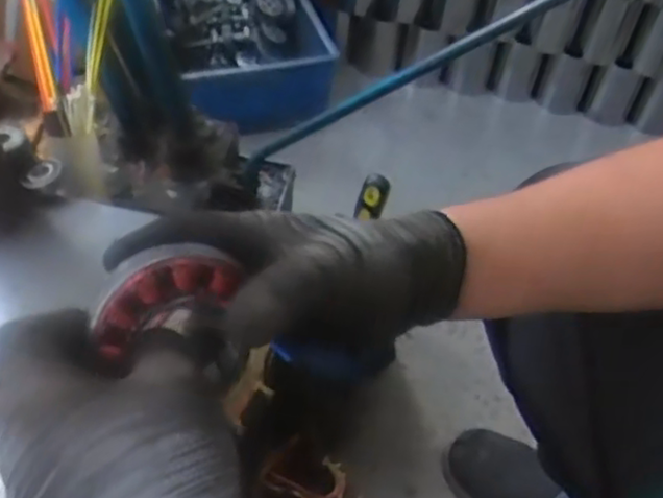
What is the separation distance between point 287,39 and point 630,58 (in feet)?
2.018

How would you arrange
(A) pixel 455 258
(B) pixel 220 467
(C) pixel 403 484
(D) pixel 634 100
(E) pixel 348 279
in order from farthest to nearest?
1. (D) pixel 634 100
2. (C) pixel 403 484
3. (A) pixel 455 258
4. (E) pixel 348 279
5. (B) pixel 220 467

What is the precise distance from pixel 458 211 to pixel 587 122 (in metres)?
1.073

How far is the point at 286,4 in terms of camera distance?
1.347 metres

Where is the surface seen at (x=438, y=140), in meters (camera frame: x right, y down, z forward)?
(0.206, -0.210, 1.411)

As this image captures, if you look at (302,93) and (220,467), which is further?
(302,93)

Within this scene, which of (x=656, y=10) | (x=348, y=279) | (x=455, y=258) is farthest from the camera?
(x=656, y=10)

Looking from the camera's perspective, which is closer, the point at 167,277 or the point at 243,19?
the point at 167,277

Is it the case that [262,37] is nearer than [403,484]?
No

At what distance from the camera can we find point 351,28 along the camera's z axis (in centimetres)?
136.3

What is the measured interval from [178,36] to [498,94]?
0.618 meters

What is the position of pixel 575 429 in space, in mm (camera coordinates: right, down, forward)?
(173, 128, 527)

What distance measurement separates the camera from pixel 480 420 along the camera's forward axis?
3.186 ft

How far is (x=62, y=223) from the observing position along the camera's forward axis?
56.2 cm

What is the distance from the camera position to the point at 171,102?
715mm

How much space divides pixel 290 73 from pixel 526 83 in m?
0.469

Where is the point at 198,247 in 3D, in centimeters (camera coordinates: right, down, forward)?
(-6.5, -0.1, 35.7)

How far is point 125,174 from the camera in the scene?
0.704m

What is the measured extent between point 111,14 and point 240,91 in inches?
22.48

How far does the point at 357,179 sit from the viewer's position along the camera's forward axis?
1317 millimetres

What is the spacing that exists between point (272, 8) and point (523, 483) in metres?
0.930

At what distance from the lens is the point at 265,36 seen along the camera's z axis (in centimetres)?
134.1

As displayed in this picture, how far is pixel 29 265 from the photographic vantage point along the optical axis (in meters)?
0.544
